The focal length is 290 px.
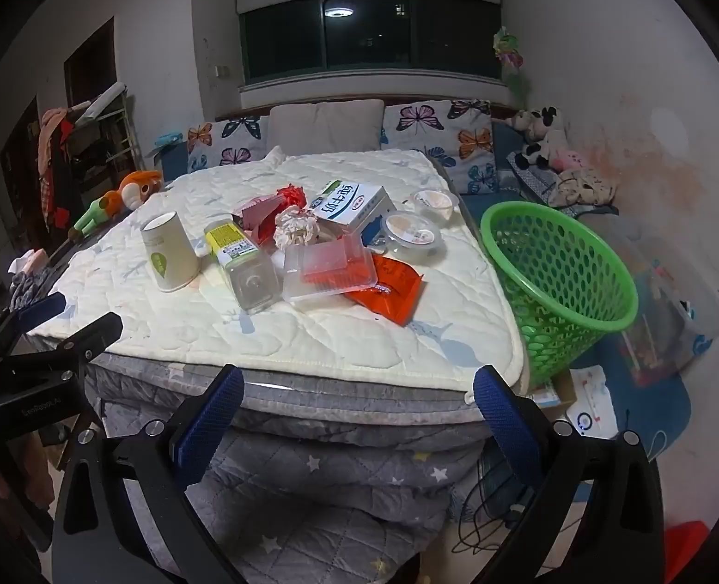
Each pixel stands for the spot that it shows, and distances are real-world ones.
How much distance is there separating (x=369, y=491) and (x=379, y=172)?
57.6 centimetres

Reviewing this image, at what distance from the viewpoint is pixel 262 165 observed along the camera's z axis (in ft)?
2.133

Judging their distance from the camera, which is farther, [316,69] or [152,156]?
[316,69]

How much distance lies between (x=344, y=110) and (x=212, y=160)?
0.726 m

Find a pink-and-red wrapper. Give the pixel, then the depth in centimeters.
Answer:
(269,210), 32.3 centimeters

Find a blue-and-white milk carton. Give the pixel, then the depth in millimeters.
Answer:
(354, 206), 304 millimeters

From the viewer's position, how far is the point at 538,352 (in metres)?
0.314

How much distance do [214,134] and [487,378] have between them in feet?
5.232

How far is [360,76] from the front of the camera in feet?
5.274

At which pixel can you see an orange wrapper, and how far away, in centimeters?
[393,291], 25.1 centimeters

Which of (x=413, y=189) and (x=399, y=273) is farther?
(x=413, y=189)

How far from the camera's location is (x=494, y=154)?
4.012ft

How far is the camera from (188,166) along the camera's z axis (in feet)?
4.318

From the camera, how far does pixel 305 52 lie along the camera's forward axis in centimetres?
158.2

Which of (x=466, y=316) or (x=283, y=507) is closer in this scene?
(x=466, y=316)

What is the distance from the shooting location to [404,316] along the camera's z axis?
0.802 ft

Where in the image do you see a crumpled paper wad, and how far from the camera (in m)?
(295, 230), 0.297 m

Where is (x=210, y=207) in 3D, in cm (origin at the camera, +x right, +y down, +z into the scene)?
(-29.8, -16.7, 49.5)

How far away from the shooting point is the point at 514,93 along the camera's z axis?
4.230 ft

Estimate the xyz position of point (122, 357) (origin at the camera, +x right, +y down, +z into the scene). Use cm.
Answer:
(-26.5, 7.5, 23.1)

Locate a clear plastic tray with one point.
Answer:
(329, 268)

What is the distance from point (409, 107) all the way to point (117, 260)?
50.39 inches

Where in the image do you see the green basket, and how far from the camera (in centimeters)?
(557, 270), 43.2 centimeters
